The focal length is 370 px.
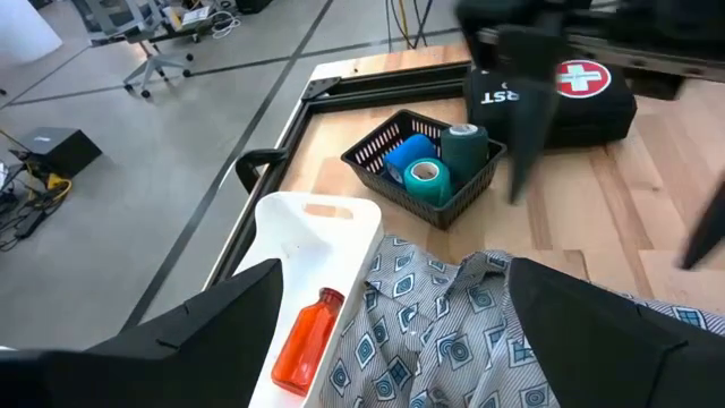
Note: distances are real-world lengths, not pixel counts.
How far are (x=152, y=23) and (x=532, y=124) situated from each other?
3699mm

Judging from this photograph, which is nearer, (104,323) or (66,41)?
(104,323)

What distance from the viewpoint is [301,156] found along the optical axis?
1.794 ft

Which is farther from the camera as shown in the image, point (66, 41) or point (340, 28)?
point (66, 41)

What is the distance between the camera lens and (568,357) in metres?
0.08

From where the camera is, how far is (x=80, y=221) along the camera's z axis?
2.17 metres

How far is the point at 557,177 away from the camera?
0.40 meters

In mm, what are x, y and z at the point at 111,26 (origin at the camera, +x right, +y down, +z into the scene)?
(-2017, -1431, 2878)

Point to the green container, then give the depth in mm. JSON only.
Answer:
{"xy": [463, 147], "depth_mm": 375}

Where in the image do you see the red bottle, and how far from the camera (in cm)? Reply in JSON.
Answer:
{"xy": [306, 341], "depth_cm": 30.3}

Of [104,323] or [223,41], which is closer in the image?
[104,323]

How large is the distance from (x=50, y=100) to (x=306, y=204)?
15.510 ft

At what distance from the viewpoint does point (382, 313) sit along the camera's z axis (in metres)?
0.27

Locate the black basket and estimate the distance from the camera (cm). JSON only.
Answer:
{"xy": [458, 196], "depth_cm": 36.1}

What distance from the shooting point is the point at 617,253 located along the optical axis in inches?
12.91

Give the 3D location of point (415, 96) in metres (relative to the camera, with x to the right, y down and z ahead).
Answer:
(0.076, -0.170, 0.568)

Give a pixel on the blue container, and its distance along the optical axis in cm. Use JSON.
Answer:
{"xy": [409, 152], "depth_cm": 42.3}

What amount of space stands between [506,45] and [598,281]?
0.798ft

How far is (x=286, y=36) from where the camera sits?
3317 millimetres

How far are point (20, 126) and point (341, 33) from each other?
3.14 meters

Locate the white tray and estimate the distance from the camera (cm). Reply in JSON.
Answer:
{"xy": [297, 231], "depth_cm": 39.9}

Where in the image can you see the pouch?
(566,92)

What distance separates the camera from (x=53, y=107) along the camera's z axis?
3.56 m
